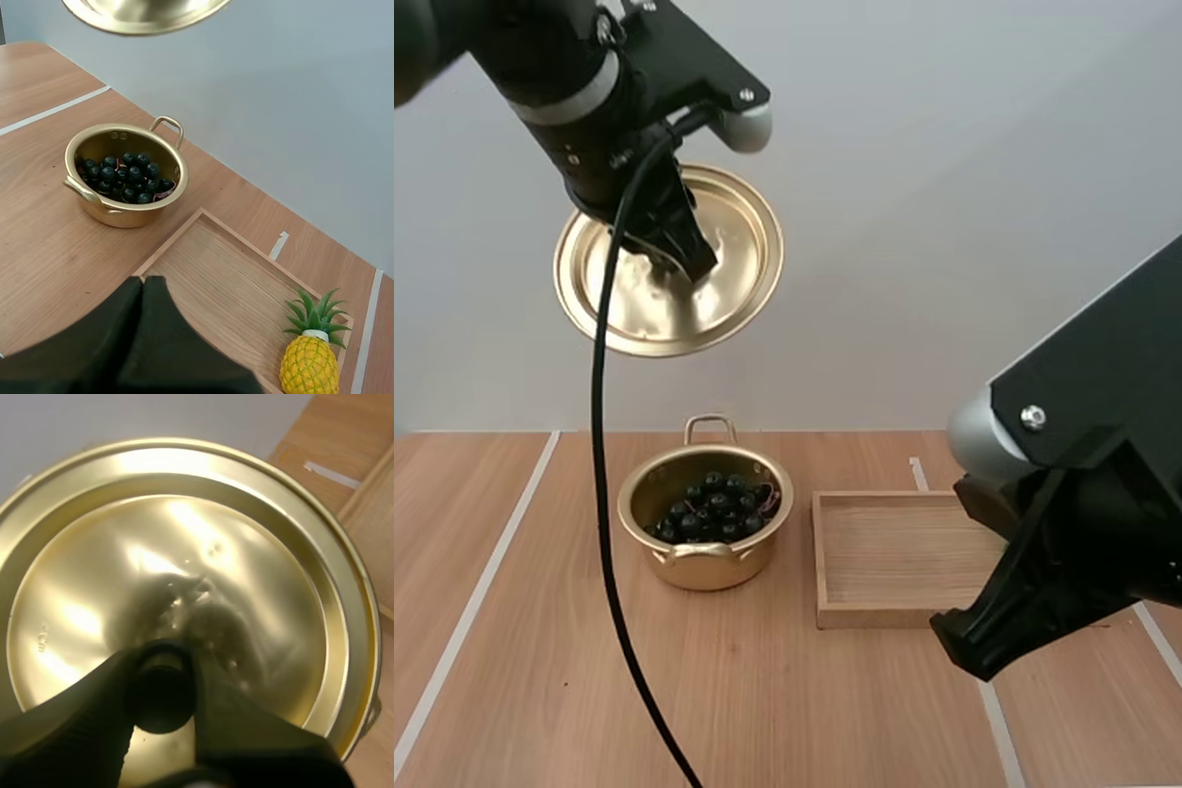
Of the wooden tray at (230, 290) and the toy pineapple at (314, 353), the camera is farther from the wooden tray.
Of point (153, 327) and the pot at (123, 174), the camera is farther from the pot at (123, 174).
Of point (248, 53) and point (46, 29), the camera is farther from point (46, 29).
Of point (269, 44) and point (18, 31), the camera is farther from point (18, 31).
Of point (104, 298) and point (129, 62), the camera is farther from point (129, 62).
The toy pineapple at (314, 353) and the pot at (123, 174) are 0.317 meters apart.
